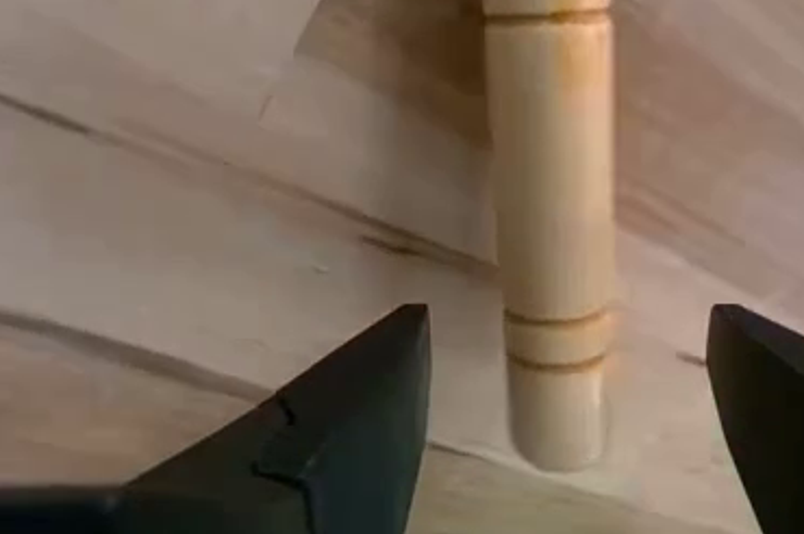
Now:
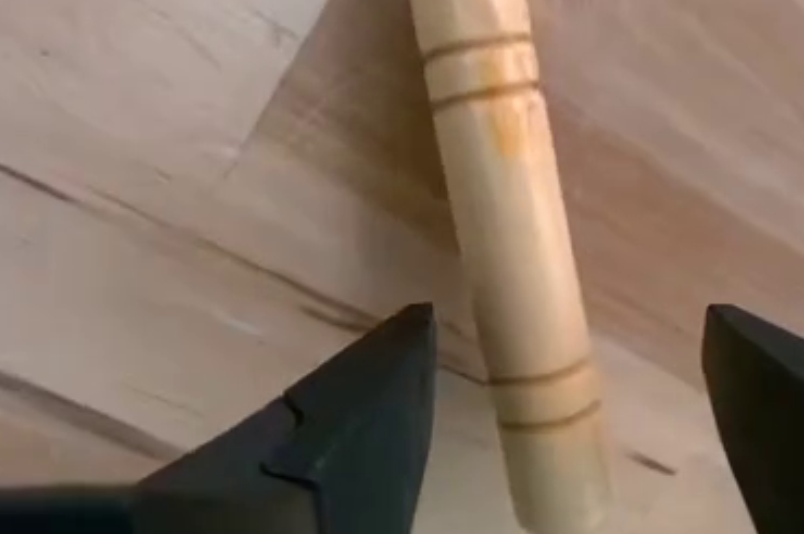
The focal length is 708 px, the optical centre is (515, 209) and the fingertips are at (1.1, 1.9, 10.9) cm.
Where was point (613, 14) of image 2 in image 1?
out of view
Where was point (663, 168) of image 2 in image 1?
[730, 73]
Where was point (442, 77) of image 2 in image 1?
out of view
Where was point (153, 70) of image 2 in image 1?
out of view
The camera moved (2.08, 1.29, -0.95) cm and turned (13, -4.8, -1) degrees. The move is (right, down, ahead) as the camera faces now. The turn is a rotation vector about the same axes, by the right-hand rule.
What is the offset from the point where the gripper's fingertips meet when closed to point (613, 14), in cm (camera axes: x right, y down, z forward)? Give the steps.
Match in image 1: out of view, so can't triangulate
Depth ≈ 12.2 cm
Right of the camera = (x - centre x) × depth / focal length = (613 - 515) × 12.2 / 708 = 1.7 cm
Down from the camera = (y - centre y) × depth / focal length = (14 - 209) × 12.2 / 708 = -3.4 cm
From the fingertips = (right, down, depth) - fingertips = (1.7, -3.4, 12.2) - (1.1, 1.9, 10.9) = (0.6, -5.3, 1.3) cm
Between the fingers? no
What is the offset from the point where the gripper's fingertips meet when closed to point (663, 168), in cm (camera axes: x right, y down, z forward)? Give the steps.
Match in image 1: (730, 73)
Lens distortion: small
Corrected for the turn = (730, 73) rotated by (-13, 4.8, 1) degrees = (794, 238)
Disparity in x = 794 - 663 = 131 px
Pixels from centre = 794 - 515 = 279 px
Depth = (focal length × move right - pixels from centre × move ahead) / disparity = (708 × 2.08 - 279 × (-0.95)) / 131 = (1472.64 - (-265.05)) / 131 = 1737.69 / 131 = 13.3 cm
Right of the camera = (x - centre x) × depth / focal length = (663 - 515) × 13.3 / 708 = 2.8 cm
Down from the camera = (y - centre y) × depth / focal length = (168 - 209) × 13.3 / 708 = -0.8 cm
From the fingertips = (right, down, depth) - fingertips = (2.8, -0.8, 13.3) - (1.1, 1.9, 10.9) = (1.7, -2.7, 2.4) cm
Between the fingers? no
